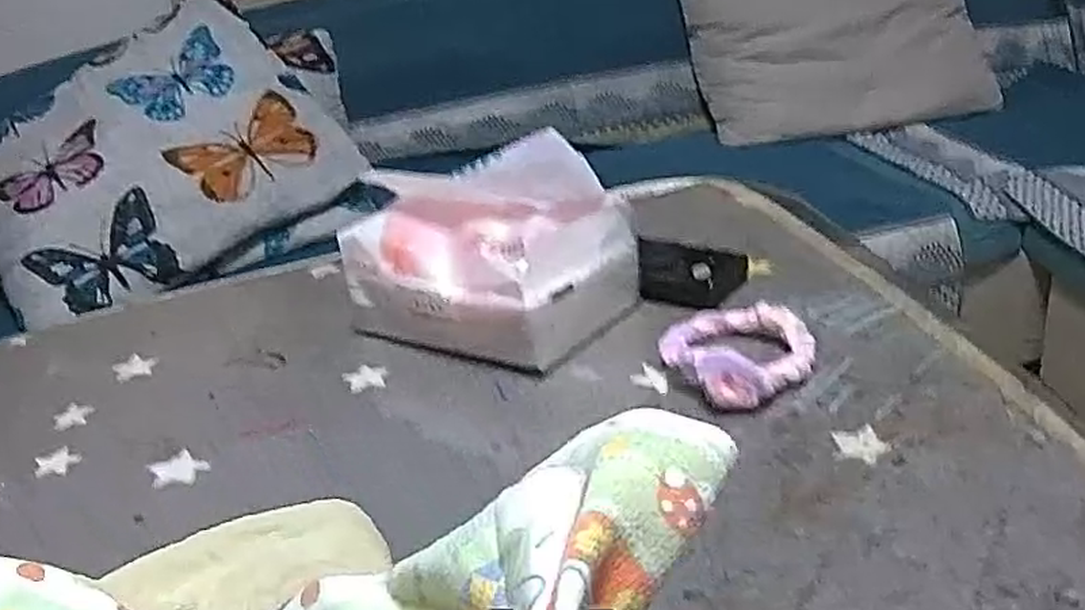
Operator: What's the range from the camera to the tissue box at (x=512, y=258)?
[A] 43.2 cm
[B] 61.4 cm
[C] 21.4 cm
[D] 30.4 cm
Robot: A
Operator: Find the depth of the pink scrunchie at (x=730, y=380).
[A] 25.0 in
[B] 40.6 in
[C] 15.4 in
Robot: C
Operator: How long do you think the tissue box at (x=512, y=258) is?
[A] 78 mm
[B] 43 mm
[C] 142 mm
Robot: C
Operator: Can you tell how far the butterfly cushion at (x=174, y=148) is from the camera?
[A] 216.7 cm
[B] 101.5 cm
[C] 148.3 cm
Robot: C
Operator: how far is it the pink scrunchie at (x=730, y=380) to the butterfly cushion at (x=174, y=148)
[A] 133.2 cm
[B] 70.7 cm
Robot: A
